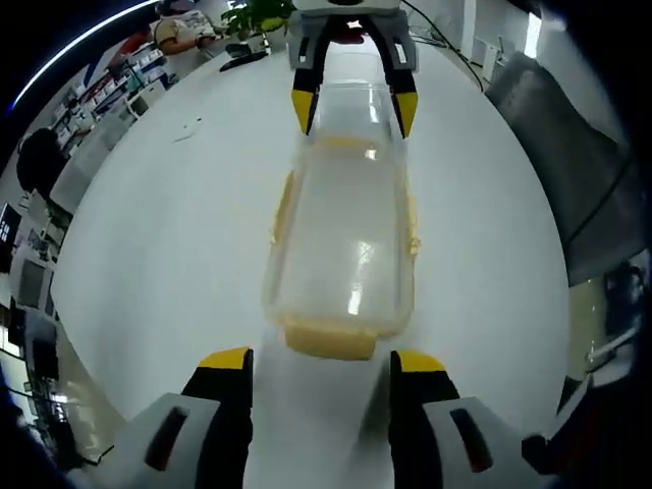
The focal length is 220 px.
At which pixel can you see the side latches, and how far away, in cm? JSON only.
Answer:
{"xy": [281, 210], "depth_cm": 19.2}

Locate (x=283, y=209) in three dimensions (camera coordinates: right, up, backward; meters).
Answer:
(-0.035, 0.039, -0.192)

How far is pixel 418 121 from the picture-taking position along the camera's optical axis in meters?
0.23

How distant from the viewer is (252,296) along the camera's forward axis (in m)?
0.16

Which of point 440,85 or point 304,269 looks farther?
point 440,85

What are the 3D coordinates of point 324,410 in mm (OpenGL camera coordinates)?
(1, -113, -124)

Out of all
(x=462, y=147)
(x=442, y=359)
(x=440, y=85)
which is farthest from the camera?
(x=440, y=85)

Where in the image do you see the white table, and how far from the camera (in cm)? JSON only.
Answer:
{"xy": [164, 255], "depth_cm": 19.5}

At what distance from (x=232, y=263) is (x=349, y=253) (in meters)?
0.10

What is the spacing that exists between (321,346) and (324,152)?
0.624 ft

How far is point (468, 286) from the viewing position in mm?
144

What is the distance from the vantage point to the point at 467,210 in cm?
16.9

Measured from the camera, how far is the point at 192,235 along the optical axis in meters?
0.20

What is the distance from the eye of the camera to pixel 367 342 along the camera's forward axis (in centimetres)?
13.8

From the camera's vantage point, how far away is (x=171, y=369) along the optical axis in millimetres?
145

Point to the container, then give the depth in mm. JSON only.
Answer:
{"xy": [341, 245], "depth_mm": 171}

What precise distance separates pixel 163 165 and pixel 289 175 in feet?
0.84

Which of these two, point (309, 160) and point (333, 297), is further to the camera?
point (309, 160)

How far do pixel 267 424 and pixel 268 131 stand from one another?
319 mm

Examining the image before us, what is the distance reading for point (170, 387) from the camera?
137mm
